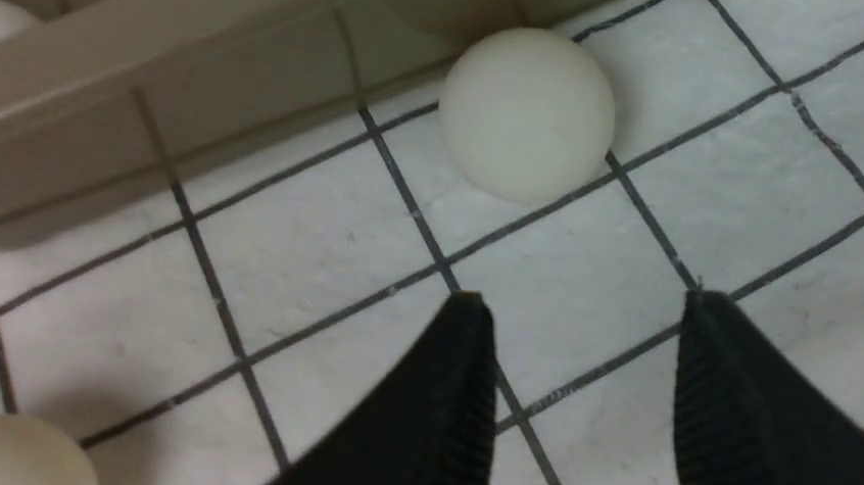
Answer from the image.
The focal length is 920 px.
**gripper aperture needed for the table tennis ball near x=527, y=101?
A: 0.018 metres
B: 0.026 metres
C: 0.038 metres
D: 0.055 metres**
C

